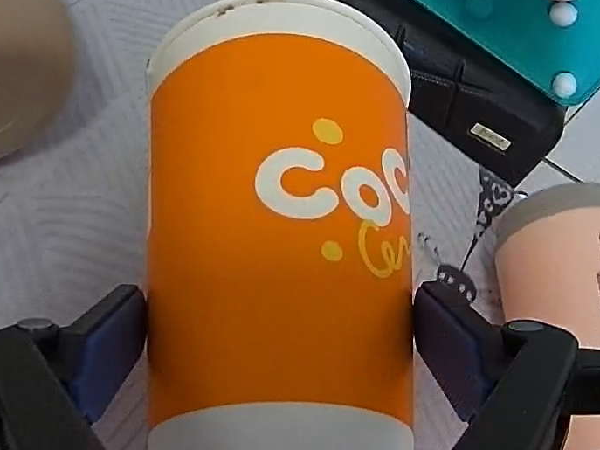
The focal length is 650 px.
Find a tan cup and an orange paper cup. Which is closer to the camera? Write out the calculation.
Tan cup: at (572, 265), depth ~ 21.7 cm
Orange paper cup: at (280, 356), depth ~ 11.6 cm
Depths: 11.6 < 21.7
Answer: orange paper cup
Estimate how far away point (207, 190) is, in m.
0.137
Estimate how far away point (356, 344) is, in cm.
12.1
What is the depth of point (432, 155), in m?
0.300
